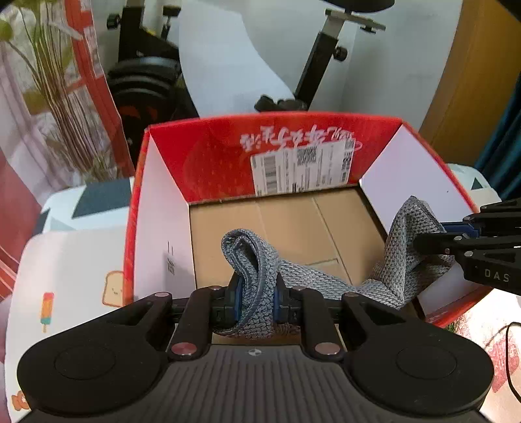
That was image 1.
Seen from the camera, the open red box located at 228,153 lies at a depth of 25.0 cm.
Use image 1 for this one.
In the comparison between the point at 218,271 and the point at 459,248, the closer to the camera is the point at 459,248.
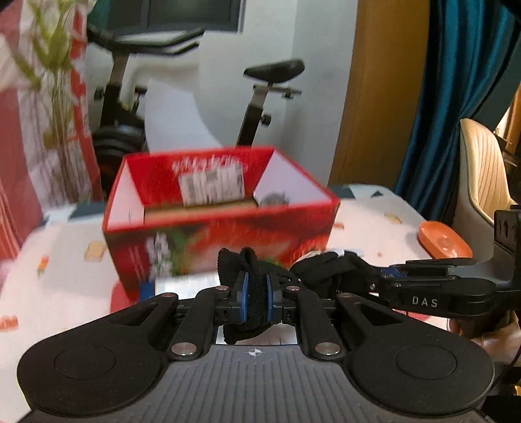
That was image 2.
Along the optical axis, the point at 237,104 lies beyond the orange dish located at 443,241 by 68.6 cm.
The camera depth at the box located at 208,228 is 27.1 cm.
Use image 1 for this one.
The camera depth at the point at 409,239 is 18.8 cm.
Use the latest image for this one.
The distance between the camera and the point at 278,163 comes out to 46.9 cm.
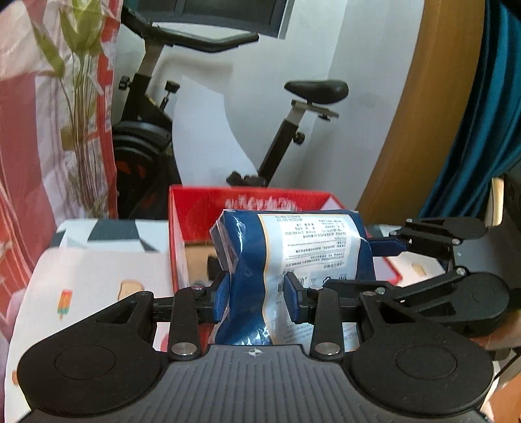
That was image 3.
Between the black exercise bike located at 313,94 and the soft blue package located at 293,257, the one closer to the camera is the soft blue package.
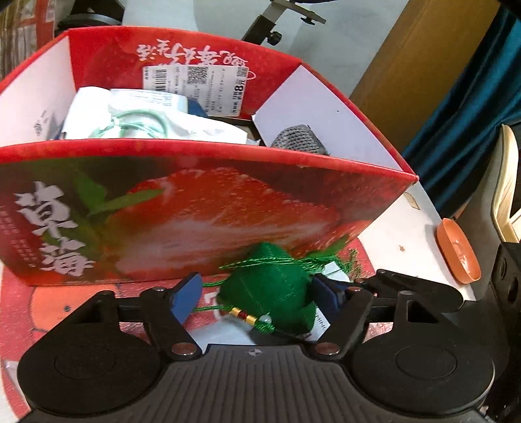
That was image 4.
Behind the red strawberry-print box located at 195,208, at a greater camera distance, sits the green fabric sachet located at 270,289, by 3.9 cm.
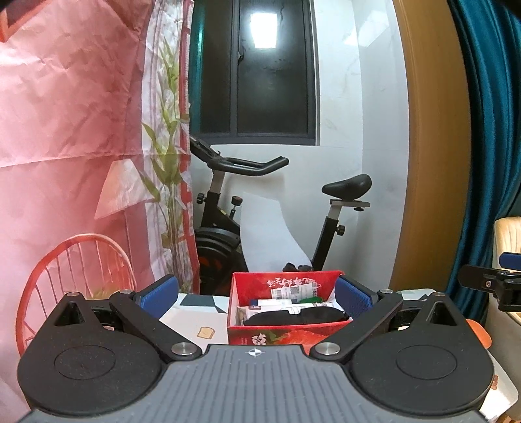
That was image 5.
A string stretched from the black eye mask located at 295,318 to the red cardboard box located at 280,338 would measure 10.0 cm.
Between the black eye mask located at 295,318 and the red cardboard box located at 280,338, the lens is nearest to the red cardboard box.
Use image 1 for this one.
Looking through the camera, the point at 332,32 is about 54.6 cm away.
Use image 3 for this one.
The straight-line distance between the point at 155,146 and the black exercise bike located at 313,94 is 60.1 cm.
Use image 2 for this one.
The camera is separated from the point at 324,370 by 5.1 cm.
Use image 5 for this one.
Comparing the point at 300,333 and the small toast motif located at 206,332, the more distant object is the small toast motif located at 206,332.
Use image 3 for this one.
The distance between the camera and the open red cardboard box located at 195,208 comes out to 39.3 cm.
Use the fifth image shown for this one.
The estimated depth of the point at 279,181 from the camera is 138.5 cm.
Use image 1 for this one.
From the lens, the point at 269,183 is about 29.5 cm away.
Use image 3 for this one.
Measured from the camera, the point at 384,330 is 6.3 cm away.
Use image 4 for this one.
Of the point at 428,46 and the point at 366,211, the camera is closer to the point at 366,211.
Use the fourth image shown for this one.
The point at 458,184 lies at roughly 53.6 cm from the camera.
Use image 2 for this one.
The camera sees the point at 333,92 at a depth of 79.0 cm.
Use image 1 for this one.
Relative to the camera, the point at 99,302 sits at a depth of 22.7 cm.
